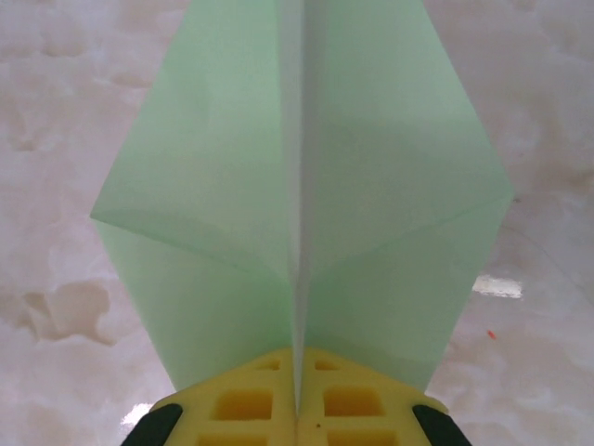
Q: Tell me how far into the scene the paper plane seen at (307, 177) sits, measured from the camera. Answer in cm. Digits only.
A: 14.8
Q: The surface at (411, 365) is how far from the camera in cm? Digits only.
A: 14.4
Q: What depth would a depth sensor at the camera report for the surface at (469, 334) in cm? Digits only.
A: 14.5
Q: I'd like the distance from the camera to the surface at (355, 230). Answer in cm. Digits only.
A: 14.2
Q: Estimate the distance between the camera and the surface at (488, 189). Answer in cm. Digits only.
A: 14.4
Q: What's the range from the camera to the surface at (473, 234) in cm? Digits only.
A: 14.5
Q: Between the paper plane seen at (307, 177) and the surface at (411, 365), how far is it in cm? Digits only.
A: 8.6
